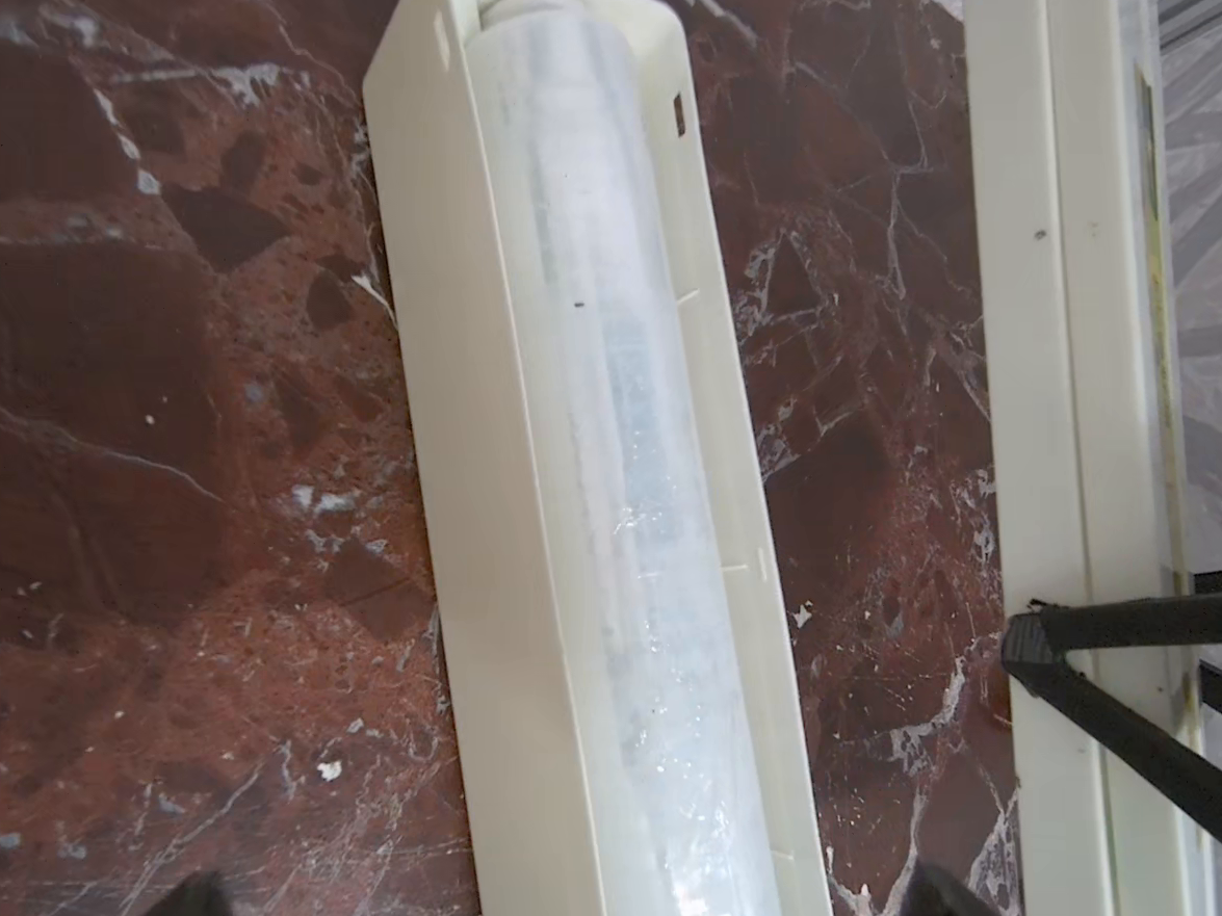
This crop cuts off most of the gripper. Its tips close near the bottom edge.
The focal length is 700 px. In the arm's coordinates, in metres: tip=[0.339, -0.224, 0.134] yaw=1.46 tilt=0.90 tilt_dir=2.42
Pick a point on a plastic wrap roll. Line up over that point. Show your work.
Plastic wrap roll: pixel (646, 627)
Spot straight below the gripper: (306, 794)
Gap right in the image ≈ 0.059 m
Gap up in the image ≈ 0.040 m
Image right, in the arm's axes = (cos(yaw), sin(yaw)) = (cos(1.46), sin(1.46)) = (0.111, 0.994)
Image up, in the arm's axes = (-sin(yaw), cos(yaw)) = (-0.994, 0.111)
Move = gap right * image right + gap up * image up = 0.059 * (0.111, 0.994) + 0.040 * (-0.994, 0.111) = (-0.033, 0.063) m
Target = tip + move = (0.339, -0.224) + (-0.033, 0.063) = (0.306, -0.161) m
Length of the move = sqrt((-0.033)^2 + 0.063^2) = 0.071 m
Lined up already (within 0.02 m)? 0.071 >= 0.02, so no
